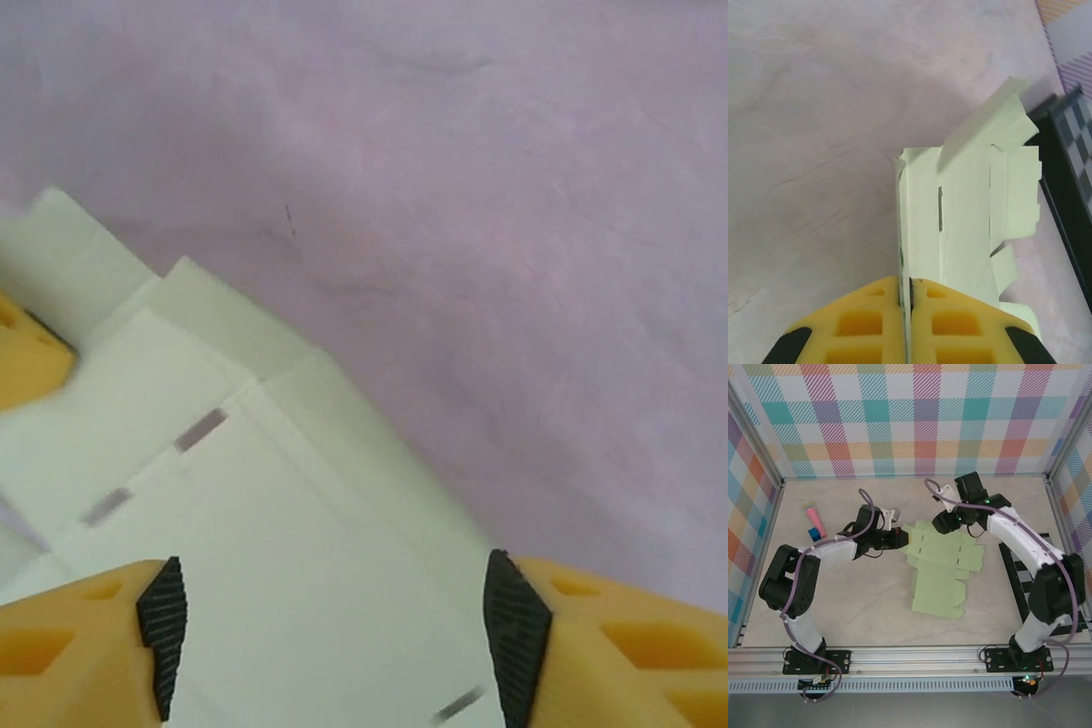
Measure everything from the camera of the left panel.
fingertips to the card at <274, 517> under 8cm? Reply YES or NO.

NO

